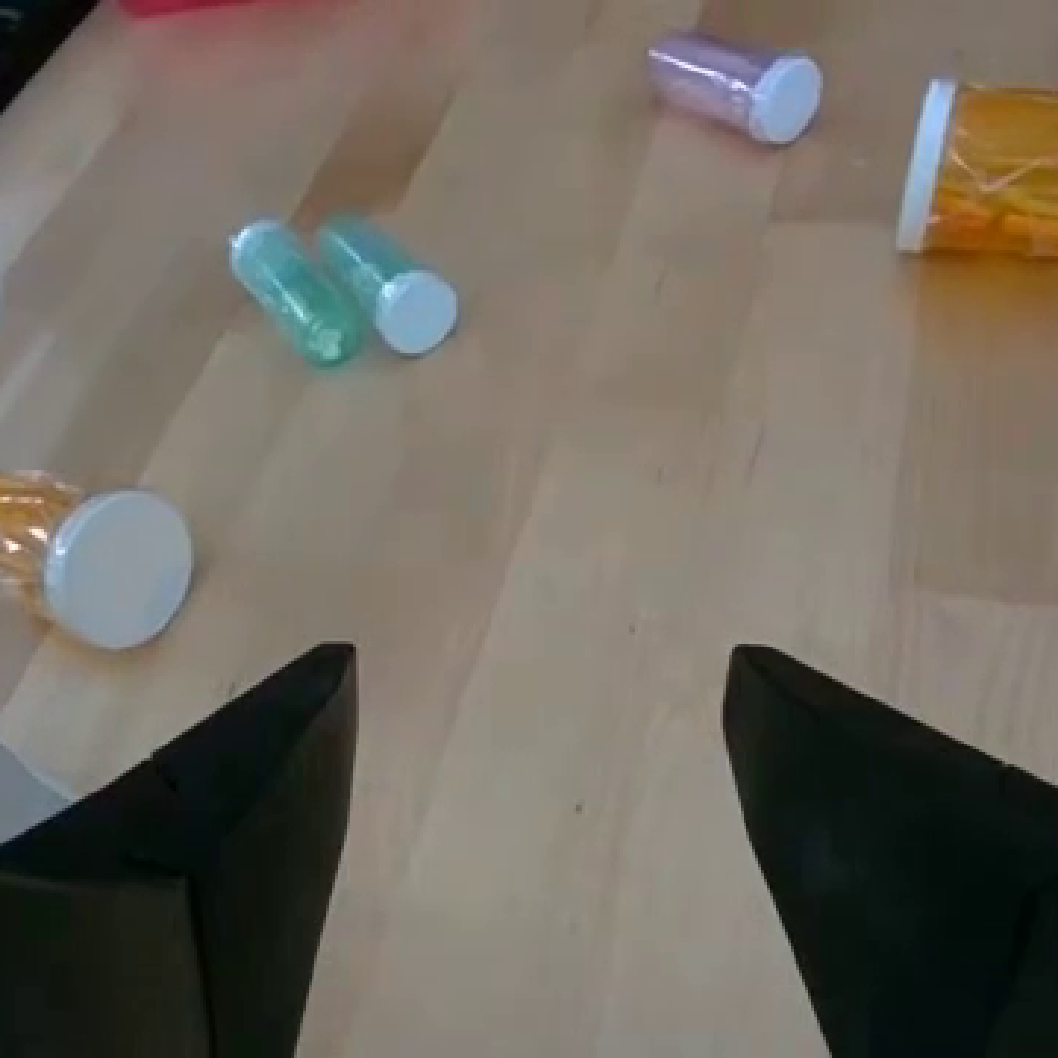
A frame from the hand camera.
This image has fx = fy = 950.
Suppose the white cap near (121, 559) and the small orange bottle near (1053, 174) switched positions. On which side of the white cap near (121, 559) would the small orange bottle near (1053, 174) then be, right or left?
left
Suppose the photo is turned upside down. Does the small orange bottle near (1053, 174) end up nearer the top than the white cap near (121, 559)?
no
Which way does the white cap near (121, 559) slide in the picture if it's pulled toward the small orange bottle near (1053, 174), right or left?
right
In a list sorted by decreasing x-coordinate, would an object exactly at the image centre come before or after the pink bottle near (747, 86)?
after
